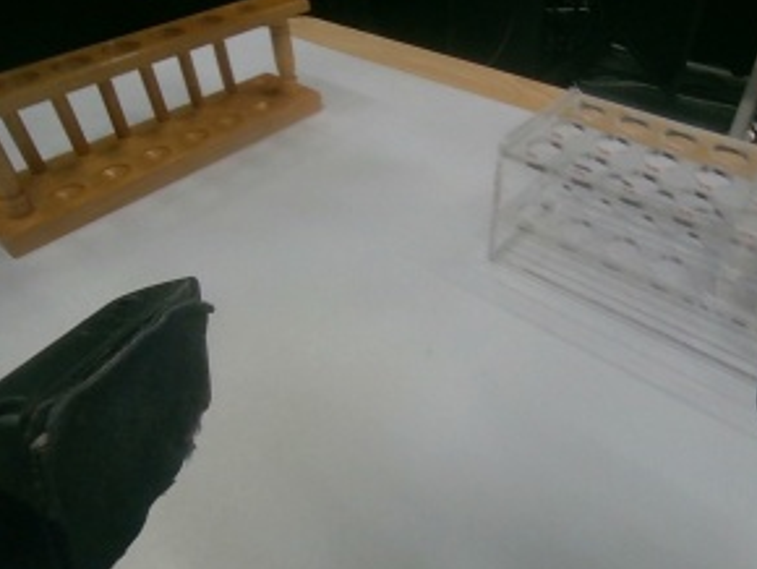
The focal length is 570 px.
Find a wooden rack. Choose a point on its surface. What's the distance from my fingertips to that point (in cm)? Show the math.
Where the fingertips would meet: pixel (469, 300), depth ≈ 11.2 cm
Wooden rack: pixel (35, 202), depth ≈ 33.8 cm
Forward = object depth - fingertip depth = 33.8 - 11.2 = 22.6 cm
Right of the fingertips ≈ -24.2 cm
Down from the fingertips ≈ -4.6 cm
Total distance = sqrt(forward^2 + right^2 + down^2) = sqrt(22.6^2 + (-24.2)^2 + (-4.6)^2) = 33.4 cm
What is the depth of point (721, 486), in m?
0.216
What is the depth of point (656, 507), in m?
0.210
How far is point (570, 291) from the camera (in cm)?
29.8
